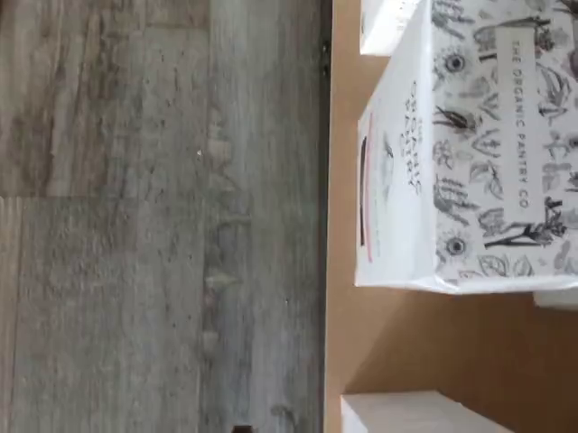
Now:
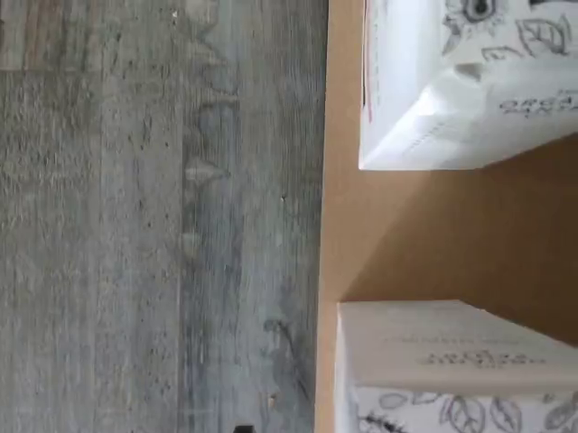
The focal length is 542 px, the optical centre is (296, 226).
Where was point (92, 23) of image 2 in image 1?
[130, 159]
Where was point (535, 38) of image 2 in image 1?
[489, 266]
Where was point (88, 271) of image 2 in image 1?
[120, 366]
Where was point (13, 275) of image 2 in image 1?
[54, 372]
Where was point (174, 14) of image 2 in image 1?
[198, 153]
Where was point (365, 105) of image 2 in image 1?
[363, 245]
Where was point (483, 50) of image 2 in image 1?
[459, 272]
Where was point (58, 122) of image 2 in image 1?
[98, 239]
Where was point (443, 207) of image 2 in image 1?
[421, 316]
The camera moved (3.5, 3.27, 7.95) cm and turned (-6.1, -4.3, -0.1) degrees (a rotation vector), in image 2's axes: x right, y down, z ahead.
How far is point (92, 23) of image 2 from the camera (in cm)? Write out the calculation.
In image 1: (130, 159)
Lens distortion: small
Without the rotation = (130, 159) rotated by (6.1, 4.3, 0.1) degrees = (171, 101)
Disparity in x = 171 - 92 = 79 px
Pixels from centre = 171 - 296 = -125 px
Depth = (focal length * move right - pixels from centre * move ahead) / disparity = (542 * 3.5 - (-125) * 7.95) / 79 = (1897 - (-993.75)) / 79 = 2890.75 / 79 = 36.6 cm
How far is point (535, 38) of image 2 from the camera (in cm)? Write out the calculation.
In image 1: (489, 266)
Lens distortion: small
Without the rotation = (489, 266) rotated by (6.1, 4.3, 0.1) degrees = (536, 209)
Disparity in y = 209 - 38 = 171 px
Pixels from centre = 209 - 226 = -17 px
Depth = (focal length * move down - pixels from centre * move ahead) / disparity = (542 * 3.27 - (-17) * 7.95) / 171 = (1772.34 - (-135.15)) / 171 = 1907.49 / 171 = 11.2 cm
